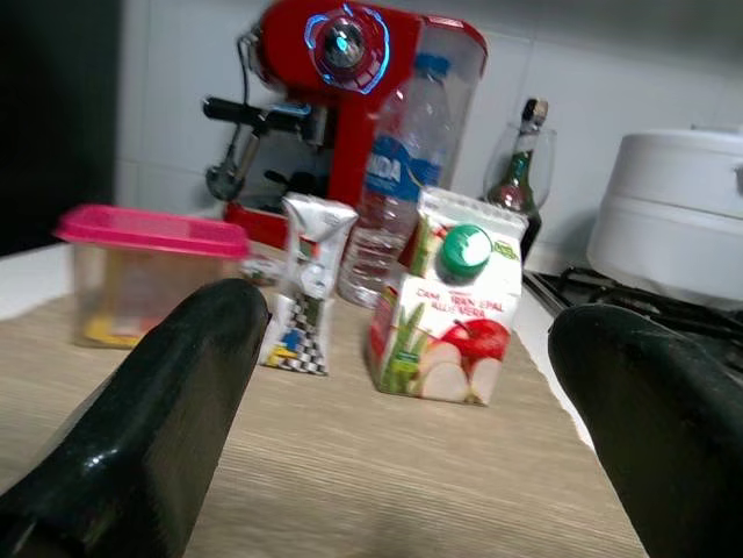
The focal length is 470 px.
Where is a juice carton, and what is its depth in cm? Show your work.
Position in the image: (447, 298)
Opposite edges: (419, 397), (480, 202)
Apparent span = √((480 - 419)² + (397 - 202)²) = 204 px
True span ≈ 12.0 cm
Depth = focal length × true span / apparent span = 470 × 12.0 / 204 = 27.6 cm
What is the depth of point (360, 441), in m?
0.220
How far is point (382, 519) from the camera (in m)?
0.194
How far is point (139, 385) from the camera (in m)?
0.061
